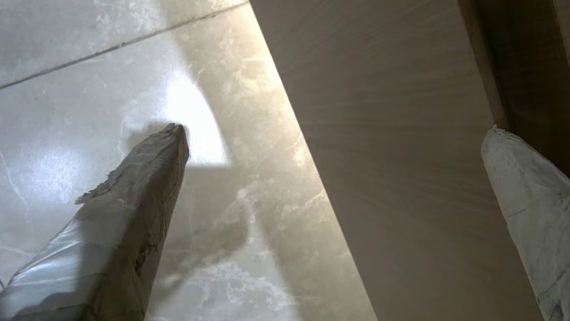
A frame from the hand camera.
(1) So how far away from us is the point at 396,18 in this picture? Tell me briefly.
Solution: The point at 396,18 sits about 164 mm away.
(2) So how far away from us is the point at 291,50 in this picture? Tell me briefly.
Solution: The point at 291,50 sits about 312 mm away.
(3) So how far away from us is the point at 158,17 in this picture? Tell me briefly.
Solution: The point at 158,17 sits about 558 mm away.
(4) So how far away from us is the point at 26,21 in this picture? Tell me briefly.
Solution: The point at 26,21 sits about 521 mm away.
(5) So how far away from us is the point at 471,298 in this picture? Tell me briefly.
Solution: The point at 471,298 sits about 196 mm away.
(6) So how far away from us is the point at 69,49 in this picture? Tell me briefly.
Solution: The point at 69,49 sits about 535 mm away.
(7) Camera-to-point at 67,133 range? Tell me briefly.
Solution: It's about 542 mm away.
